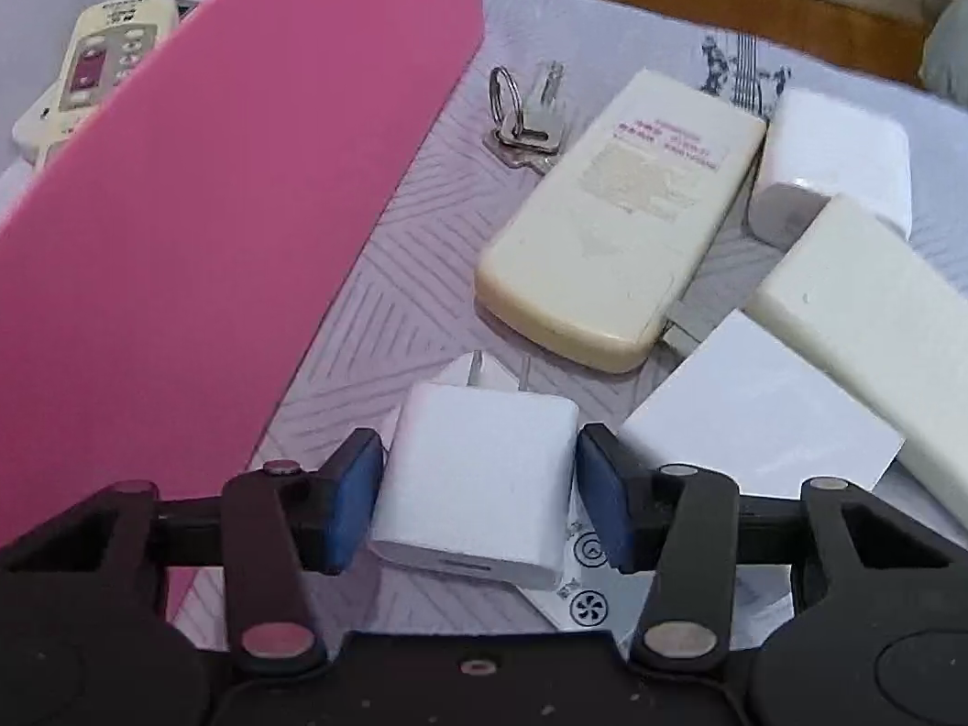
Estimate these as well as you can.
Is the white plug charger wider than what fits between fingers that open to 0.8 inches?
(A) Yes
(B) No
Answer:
A
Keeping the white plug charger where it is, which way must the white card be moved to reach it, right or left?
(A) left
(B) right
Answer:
A
